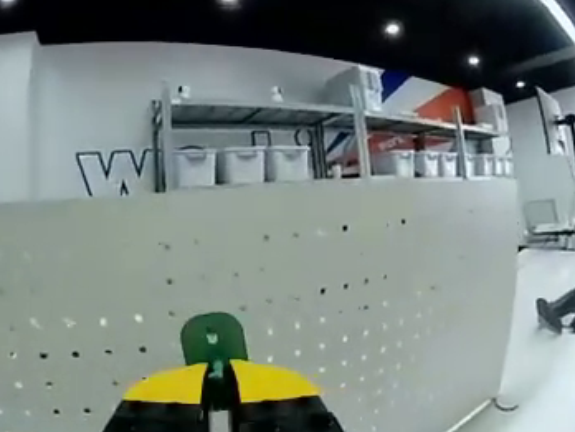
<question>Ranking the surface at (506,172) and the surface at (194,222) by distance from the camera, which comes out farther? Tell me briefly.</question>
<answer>The surface at (506,172) is further away.</answer>
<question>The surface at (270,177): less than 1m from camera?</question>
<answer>No</answer>
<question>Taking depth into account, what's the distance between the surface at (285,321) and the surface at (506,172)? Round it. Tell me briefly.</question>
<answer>Approximately 4.9m.</answer>
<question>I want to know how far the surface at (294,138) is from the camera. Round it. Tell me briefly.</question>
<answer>Maybe 3.1m.</answer>
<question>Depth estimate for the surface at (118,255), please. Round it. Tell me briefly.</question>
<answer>About 0.2m.</answer>
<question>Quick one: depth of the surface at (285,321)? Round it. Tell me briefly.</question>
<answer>Roughly 0.3m.</answer>
